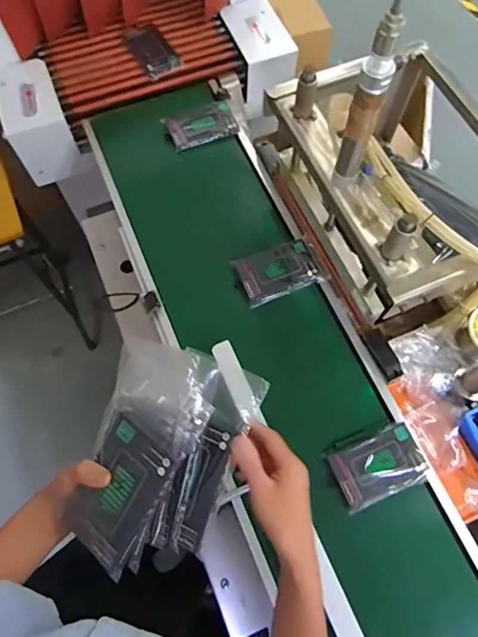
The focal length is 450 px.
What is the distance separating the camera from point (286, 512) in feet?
1.414

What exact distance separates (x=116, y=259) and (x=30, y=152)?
0.302 meters

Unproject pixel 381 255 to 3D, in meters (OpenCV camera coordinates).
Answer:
(0.184, -0.082, 0.584)

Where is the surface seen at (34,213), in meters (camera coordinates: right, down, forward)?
(-0.645, -0.332, 1.420)

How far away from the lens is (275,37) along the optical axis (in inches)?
38.87

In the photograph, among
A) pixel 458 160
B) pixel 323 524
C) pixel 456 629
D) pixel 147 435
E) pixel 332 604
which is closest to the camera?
pixel 147 435

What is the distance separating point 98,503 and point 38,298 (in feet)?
3.998

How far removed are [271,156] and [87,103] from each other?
1.360 feet

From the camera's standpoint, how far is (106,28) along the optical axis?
3.237 feet

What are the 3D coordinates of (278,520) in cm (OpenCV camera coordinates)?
(3.8, 19.2, 42.9)

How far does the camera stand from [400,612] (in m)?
0.669

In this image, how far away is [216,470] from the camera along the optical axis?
1.519 feet

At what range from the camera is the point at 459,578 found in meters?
0.651

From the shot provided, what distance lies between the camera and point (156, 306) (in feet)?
2.503

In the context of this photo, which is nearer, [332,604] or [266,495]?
[266,495]

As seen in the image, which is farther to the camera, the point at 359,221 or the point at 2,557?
the point at 359,221

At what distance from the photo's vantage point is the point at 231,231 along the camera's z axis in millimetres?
1051

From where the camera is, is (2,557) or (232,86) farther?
(232,86)

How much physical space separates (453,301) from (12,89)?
0.957 metres

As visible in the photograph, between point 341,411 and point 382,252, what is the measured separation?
0.924 ft

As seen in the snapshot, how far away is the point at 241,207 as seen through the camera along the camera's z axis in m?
1.024

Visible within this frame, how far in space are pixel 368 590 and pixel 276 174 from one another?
725 millimetres

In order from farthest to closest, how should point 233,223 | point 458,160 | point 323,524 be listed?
point 458,160 → point 233,223 → point 323,524
